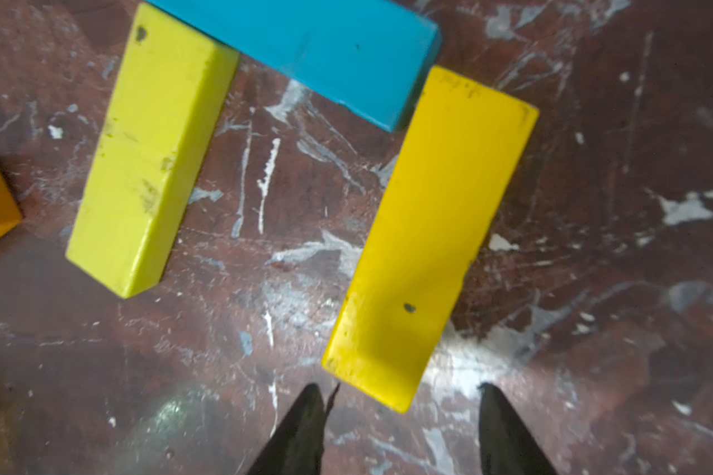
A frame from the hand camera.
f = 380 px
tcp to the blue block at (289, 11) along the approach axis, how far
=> ~5.3 centimeters
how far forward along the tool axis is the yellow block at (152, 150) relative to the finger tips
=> ~5.1 centimeters
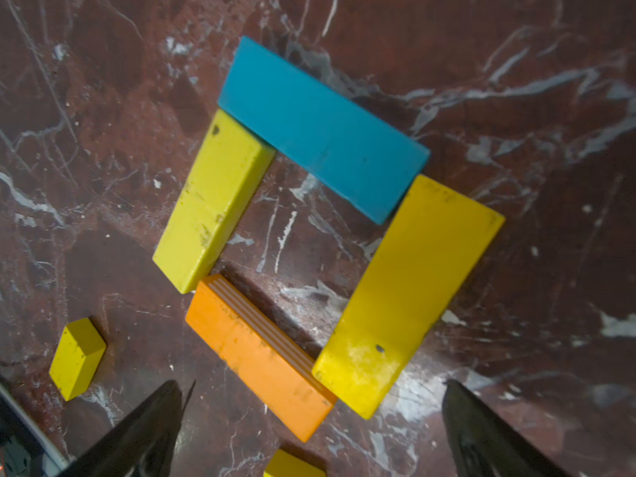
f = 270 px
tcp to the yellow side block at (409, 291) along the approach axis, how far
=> ~1.9 centimeters
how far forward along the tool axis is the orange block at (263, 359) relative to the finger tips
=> ~3.1 centimeters
